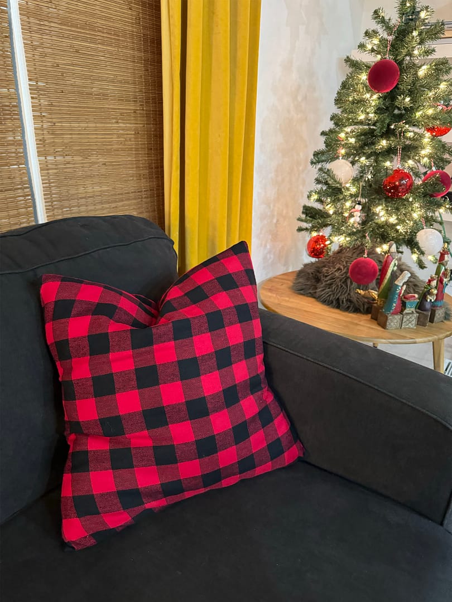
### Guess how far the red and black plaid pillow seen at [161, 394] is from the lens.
roughly 1.07 metres

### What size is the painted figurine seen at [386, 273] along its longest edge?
roughly 0.17 metres

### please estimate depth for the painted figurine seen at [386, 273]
roughly 1.67 metres

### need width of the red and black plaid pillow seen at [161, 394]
roughly 0.48 metres

